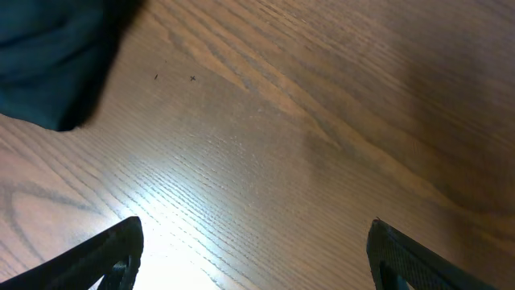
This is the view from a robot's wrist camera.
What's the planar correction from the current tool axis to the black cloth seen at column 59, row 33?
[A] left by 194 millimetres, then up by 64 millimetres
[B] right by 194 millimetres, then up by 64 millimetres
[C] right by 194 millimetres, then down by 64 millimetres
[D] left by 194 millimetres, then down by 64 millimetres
A
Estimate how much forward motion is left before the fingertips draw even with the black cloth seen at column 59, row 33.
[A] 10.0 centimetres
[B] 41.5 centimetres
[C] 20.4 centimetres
C
